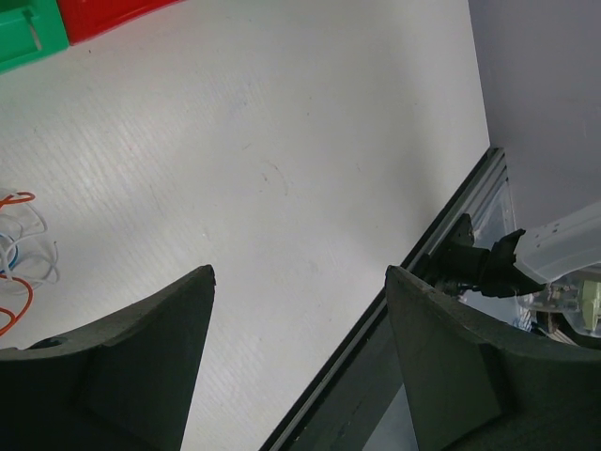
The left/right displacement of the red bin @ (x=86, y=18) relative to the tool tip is 11.9 cm to the left.
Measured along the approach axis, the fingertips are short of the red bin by 14.0 cm.
